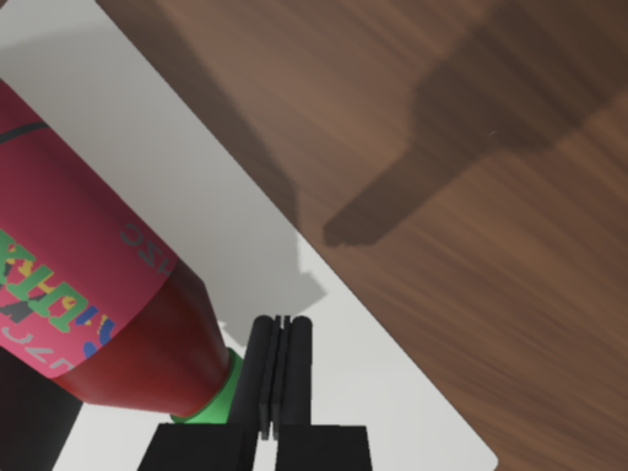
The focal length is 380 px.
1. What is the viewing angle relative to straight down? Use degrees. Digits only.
27
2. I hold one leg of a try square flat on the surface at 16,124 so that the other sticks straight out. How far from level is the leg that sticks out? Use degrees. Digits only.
5
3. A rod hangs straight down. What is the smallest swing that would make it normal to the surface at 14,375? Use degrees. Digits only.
86
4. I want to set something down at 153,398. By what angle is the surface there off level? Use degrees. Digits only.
25
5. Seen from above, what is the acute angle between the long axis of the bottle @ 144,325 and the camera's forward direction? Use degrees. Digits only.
29
